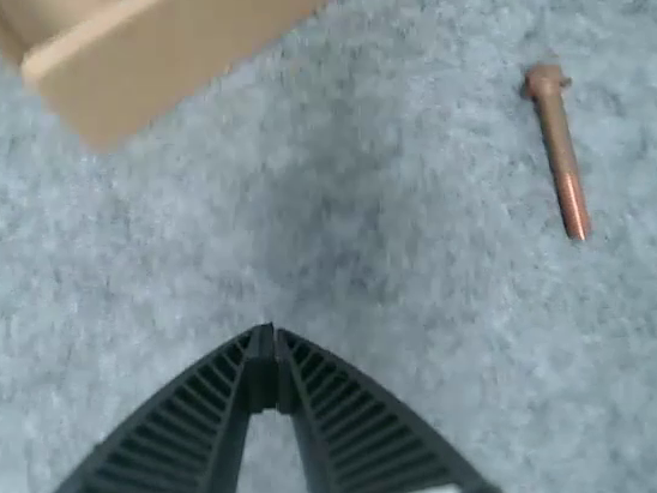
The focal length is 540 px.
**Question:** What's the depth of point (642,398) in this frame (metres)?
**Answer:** Point (642,398) sits about 0.220 m away.

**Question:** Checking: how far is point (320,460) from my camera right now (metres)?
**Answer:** About 0.088 m.

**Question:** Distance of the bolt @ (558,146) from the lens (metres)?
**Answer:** Approximately 0.211 m.

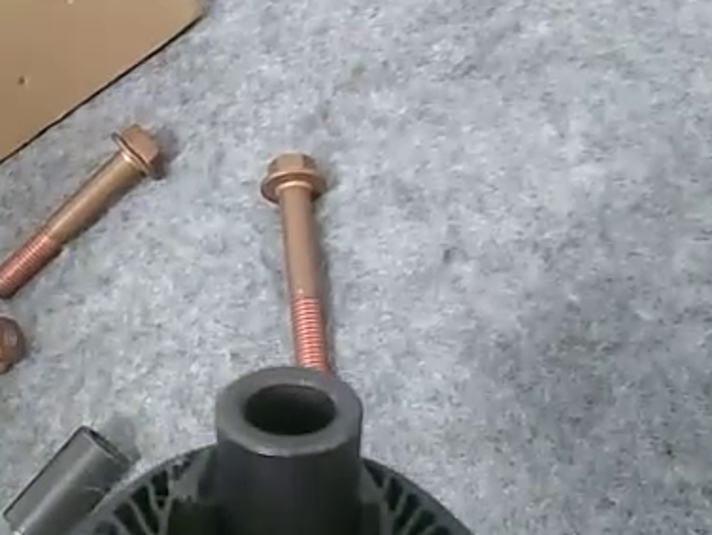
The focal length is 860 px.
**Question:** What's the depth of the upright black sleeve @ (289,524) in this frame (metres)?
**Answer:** The upright black sleeve @ (289,524) sits about 0.110 m away.

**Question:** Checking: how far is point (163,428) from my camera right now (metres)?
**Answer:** About 0.249 m.

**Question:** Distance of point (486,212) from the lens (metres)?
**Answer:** Approximately 0.254 m.

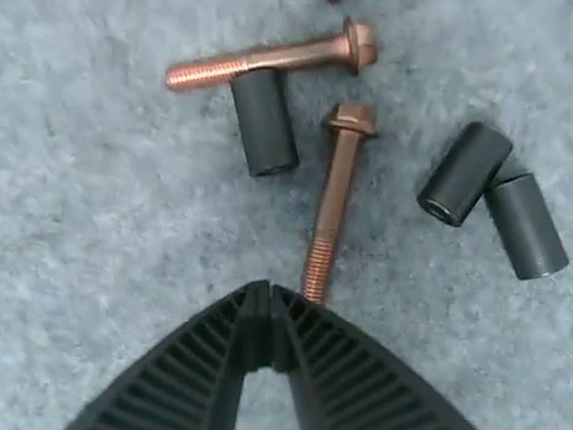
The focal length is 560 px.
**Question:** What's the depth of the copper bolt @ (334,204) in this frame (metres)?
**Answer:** The copper bolt @ (334,204) sits about 0.174 m away.

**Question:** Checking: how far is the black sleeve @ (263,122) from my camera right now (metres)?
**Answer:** About 0.167 m.

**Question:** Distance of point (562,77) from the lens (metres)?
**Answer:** Approximately 0.176 m.

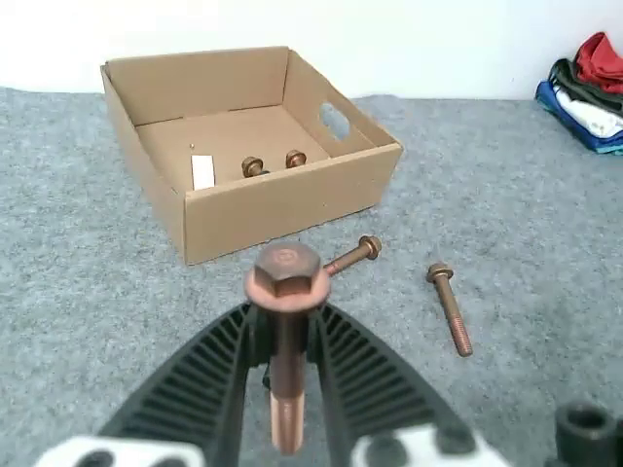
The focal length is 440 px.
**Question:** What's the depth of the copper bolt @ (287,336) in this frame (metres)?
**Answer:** The copper bolt @ (287,336) sits about 0.117 m away.

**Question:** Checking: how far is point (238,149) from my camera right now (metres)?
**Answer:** About 0.419 m.

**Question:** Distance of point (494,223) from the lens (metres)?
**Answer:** Approximately 0.378 m.

